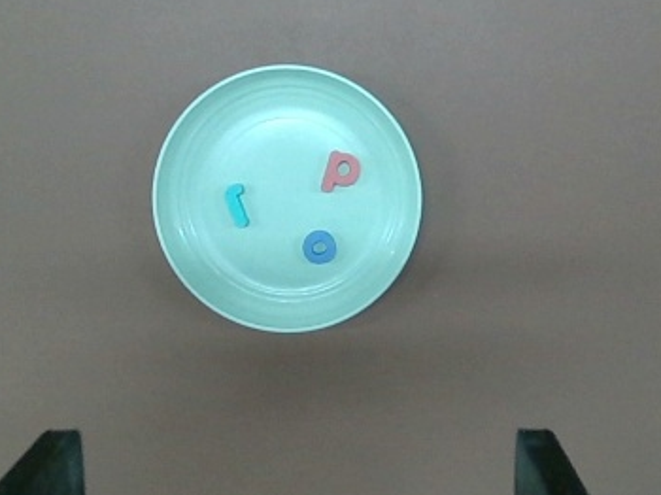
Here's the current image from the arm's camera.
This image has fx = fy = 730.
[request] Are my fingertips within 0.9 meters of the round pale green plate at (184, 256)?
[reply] Yep
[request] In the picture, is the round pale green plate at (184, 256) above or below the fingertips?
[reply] Above
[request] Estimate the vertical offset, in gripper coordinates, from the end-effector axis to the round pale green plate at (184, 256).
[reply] Down: 0.036 meters
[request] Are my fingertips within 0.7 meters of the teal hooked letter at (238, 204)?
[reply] Yep
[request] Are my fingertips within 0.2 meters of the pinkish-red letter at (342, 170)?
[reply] Nope
